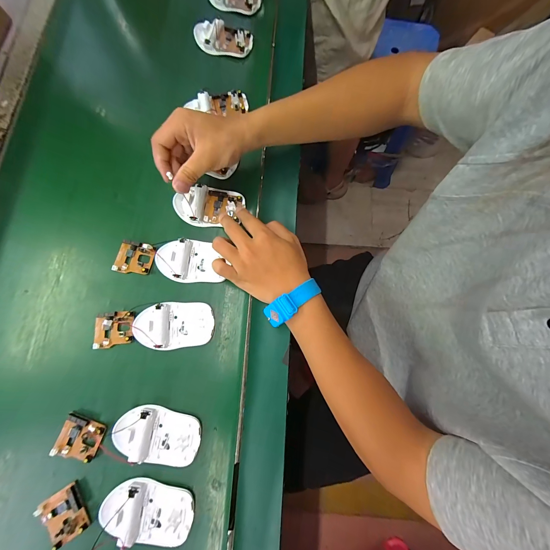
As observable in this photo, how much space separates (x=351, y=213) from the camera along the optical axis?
3.914ft

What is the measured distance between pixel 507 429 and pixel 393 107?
362mm

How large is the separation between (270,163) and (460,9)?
1.204m

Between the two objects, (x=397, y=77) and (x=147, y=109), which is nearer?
(x=397, y=77)

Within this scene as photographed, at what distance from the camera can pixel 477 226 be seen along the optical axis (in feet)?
0.901

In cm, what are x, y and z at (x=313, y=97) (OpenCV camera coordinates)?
(4.5, -20.8, 29.8)

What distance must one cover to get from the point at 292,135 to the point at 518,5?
1333mm

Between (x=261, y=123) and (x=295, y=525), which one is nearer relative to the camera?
(x=261, y=123)

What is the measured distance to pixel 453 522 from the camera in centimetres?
20.8

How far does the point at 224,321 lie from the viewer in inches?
12.89

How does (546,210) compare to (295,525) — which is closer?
(546,210)

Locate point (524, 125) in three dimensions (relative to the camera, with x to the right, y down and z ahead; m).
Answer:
(0.199, -0.120, 0.203)

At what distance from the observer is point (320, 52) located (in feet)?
1.947

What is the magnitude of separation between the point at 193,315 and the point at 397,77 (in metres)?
0.383

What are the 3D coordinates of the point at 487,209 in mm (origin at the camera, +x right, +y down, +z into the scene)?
(214, -67, 256)

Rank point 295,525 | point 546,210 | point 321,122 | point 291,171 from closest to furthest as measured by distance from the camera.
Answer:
1. point 546,210
2. point 321,122
3. point 291,171
4. point 295,525

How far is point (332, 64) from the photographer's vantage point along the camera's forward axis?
61.4 cm

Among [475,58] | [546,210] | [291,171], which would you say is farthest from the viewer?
[291,171]

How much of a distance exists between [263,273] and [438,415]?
0.247 meters

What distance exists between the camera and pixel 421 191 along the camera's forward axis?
3.981ft

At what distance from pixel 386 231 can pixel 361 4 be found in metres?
0.806

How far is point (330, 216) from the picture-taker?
3.850 feet

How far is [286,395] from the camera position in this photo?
1.021 ft
